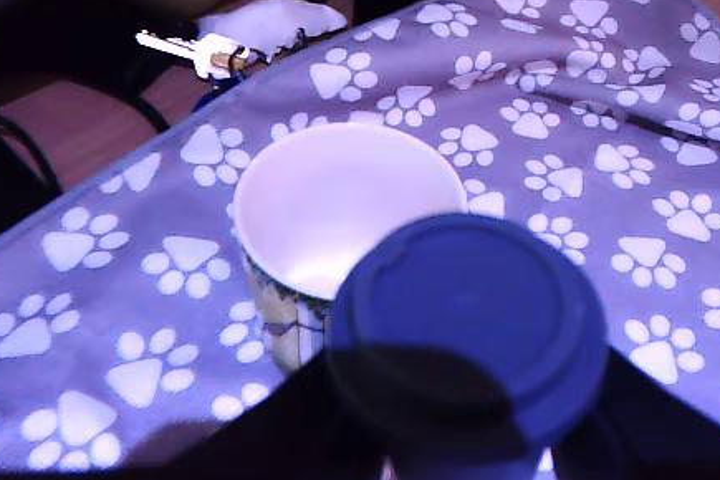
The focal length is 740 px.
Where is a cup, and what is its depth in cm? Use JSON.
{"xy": [465, 353], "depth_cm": 9.1}
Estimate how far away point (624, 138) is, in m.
0.418
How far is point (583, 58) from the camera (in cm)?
43.0
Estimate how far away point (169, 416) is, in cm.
28.1
